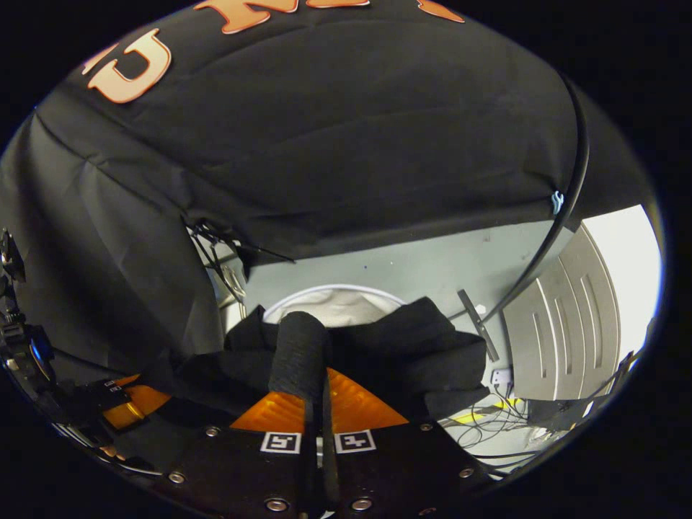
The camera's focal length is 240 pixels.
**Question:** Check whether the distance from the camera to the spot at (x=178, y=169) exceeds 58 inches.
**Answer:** No.

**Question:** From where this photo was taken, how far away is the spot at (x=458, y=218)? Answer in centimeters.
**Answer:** Close to 94.2 centimeters.

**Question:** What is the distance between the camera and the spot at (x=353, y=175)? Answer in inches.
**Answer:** Close to 28.8 inches.

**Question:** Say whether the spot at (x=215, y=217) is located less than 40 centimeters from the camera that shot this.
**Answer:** No.

